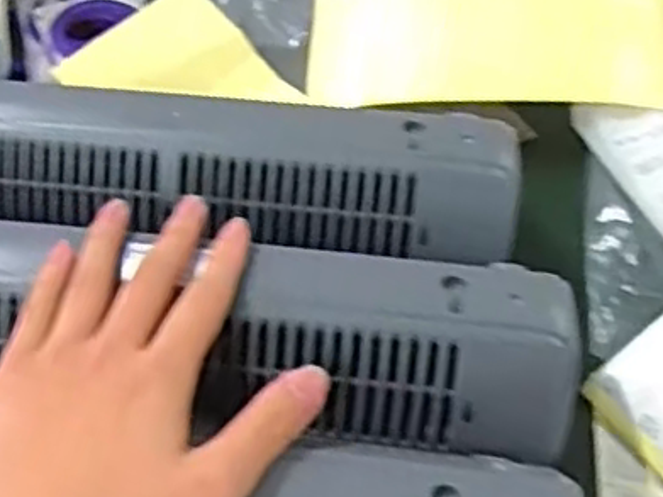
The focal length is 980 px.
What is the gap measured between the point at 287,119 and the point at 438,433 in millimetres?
151

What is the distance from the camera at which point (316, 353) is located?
1.283 feet

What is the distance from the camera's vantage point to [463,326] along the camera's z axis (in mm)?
390

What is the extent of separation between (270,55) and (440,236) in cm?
18.6

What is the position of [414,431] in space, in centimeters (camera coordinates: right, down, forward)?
(3.1, 7.1, 40.3)

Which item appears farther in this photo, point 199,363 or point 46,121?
point 46,121

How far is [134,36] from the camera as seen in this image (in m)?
0.549

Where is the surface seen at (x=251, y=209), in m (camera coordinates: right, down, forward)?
(-0.037, -0.018, 0.448)

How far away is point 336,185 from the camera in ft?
1.466

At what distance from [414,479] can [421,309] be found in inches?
2.76

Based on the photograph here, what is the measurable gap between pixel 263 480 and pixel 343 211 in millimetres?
148

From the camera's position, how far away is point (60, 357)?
13.51 inches

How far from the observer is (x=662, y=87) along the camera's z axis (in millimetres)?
551

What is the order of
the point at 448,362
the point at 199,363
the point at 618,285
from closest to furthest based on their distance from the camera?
1. the point at 199,363
2. the point at 448,362
3. the point at 618,285

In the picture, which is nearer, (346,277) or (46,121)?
(346,277)

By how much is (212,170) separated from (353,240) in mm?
71

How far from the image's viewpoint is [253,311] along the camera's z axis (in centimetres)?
38.7

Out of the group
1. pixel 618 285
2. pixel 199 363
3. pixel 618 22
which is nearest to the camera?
pixel 199 363

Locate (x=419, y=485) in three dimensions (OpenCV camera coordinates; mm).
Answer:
(28, 79, 347)

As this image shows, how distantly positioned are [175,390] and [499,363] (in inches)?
5.08

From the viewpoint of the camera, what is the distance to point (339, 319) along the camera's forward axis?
0.390 meters

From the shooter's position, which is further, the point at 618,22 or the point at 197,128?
the point at 618,22

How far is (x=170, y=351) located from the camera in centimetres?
34.7
